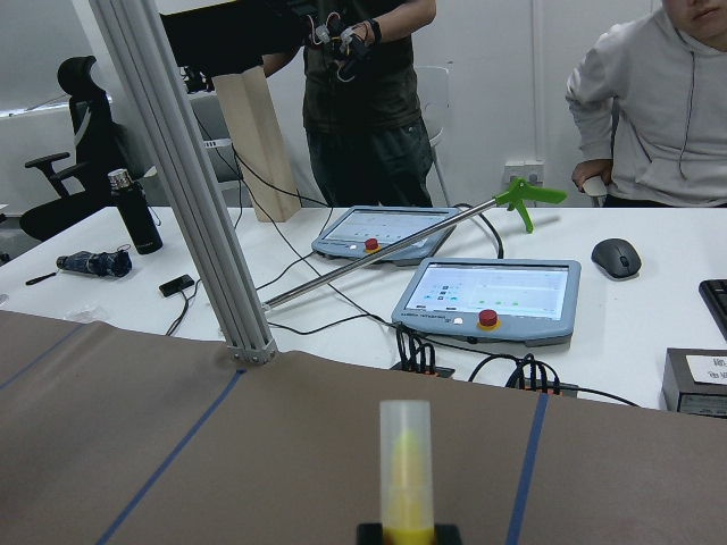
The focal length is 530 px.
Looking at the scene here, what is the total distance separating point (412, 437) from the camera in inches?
6.21

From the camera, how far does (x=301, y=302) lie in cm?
108.2

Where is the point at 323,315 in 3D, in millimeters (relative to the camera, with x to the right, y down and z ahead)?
(-77, 85, 1026)

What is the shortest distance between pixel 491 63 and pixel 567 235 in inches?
55.80

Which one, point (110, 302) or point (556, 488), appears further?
point (110, 302)

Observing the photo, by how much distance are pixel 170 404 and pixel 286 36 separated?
32.54 inches

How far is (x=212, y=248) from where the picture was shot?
2.163ft

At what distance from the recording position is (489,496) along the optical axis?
51.3 centimetres

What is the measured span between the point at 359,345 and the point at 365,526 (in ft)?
2.551

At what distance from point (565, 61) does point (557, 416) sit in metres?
1.974

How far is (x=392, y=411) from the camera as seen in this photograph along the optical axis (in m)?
0.164

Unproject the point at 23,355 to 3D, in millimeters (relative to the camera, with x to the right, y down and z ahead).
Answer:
(-585, 145, 903)

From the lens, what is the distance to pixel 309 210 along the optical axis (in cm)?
147.9

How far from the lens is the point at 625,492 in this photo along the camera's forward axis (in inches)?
19.28

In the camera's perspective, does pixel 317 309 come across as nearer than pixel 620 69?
Yes

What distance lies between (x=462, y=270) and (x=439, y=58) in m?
1.627

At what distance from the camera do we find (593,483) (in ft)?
1.652

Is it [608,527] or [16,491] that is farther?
[16,491]

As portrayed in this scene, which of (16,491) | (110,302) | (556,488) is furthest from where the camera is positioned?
(110,302)

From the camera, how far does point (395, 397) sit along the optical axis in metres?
0.649

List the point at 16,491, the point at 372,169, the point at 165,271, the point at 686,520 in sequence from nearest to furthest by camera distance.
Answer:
the point at 686,520, the point at 16,491, the point at 165,271, the point at 372,169

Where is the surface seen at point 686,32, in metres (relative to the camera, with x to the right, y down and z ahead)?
(0.721, -0.533, 1.163)

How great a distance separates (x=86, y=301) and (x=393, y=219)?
763 mm
